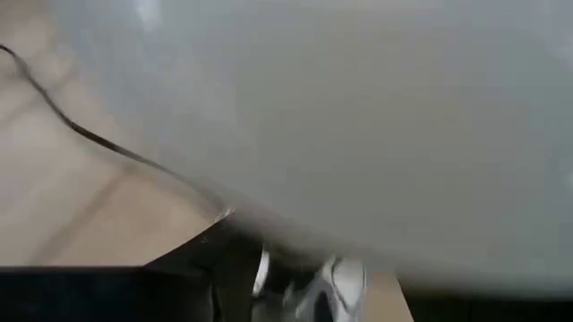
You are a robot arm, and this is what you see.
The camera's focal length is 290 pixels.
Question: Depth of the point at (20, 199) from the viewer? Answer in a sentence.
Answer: The point at (20, 199) is at a depth of 200 millimetres.

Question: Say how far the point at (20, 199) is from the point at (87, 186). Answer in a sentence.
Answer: The distance separating the point at (20, 199) and the point at (87, 186) is roughly 42 millimetres.

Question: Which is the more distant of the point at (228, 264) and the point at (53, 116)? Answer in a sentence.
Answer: Checking the point at (228, 264) against the point at (53, 116), the farther from the camera turns out to be the point at (53, 116).

